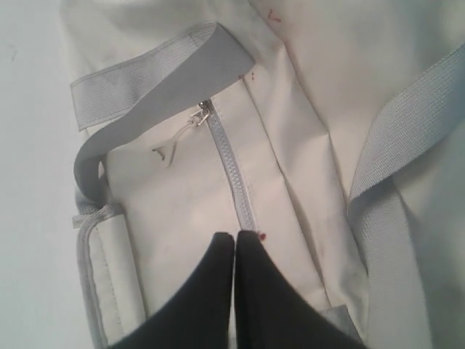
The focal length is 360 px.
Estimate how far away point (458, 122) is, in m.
0.224
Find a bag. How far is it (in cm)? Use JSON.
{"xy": [208, 141], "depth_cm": 29.7}
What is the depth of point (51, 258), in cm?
30.3
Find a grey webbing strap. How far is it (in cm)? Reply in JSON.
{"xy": [205, 59], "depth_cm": 24.6}
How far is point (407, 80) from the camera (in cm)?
23.1
